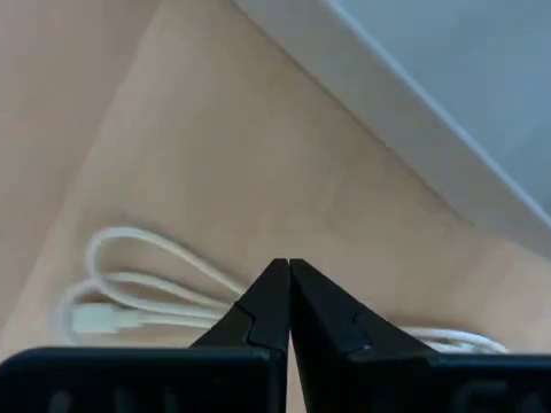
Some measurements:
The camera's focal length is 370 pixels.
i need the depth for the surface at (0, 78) 4.2 inches
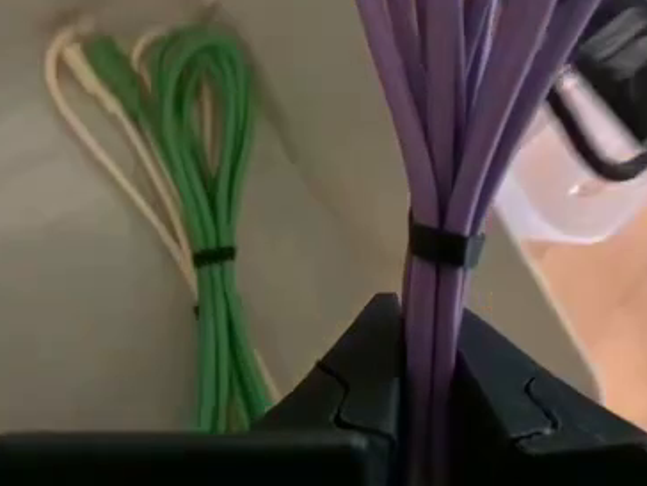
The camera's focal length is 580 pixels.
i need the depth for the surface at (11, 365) 6.7 inches
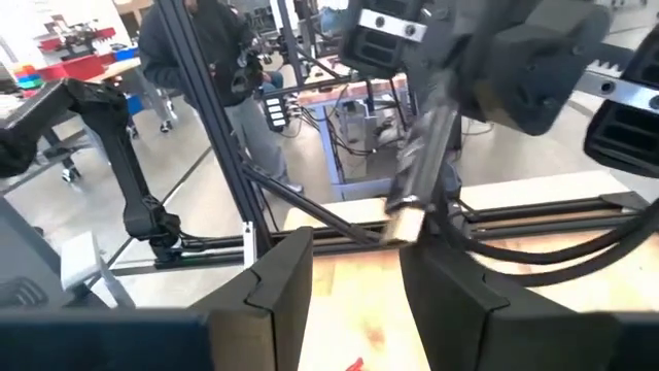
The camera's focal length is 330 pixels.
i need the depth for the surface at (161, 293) 80.1 inches
